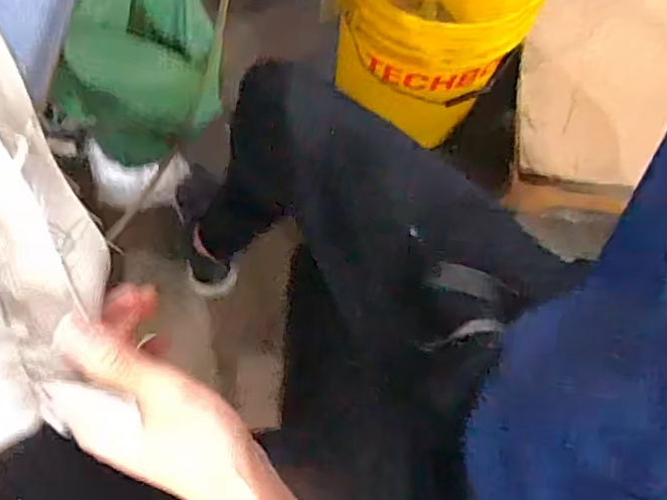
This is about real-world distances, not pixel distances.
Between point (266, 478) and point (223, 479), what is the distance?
2.3 cm

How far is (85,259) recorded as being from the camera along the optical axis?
353 millimetres

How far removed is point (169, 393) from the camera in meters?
0.31

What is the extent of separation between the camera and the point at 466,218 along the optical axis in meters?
1.30

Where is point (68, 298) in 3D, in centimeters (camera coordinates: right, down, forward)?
(-14.3, 2.6, 32.4)

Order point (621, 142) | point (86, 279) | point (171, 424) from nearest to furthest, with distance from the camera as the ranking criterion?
point (171, 424) < point (86, 279) < point (621, 142)

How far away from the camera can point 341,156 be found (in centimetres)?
129.3

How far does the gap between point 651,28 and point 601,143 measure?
0.848 feet

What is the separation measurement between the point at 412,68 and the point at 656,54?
1.504 feet

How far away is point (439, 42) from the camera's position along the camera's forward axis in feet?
3.35

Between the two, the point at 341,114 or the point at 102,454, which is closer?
the point at 102,454

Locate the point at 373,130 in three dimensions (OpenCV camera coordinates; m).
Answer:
(0.067, -0.234, 1.301)

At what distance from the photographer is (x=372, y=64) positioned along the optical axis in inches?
44.28

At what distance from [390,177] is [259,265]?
0.48m

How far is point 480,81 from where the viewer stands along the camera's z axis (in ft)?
3.83

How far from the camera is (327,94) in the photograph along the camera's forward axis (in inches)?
50.22

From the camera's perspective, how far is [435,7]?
131.8 cm

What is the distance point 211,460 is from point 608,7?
1306 mm

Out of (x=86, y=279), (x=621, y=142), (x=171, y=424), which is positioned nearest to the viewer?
(x=171, y=424)

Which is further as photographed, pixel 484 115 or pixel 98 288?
pixel 484 115

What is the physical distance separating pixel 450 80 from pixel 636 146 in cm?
33.3

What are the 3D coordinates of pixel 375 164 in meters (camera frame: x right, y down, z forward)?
(0.071, -0.169, 1.305)

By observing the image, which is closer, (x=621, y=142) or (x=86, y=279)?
(x=86, y=279)
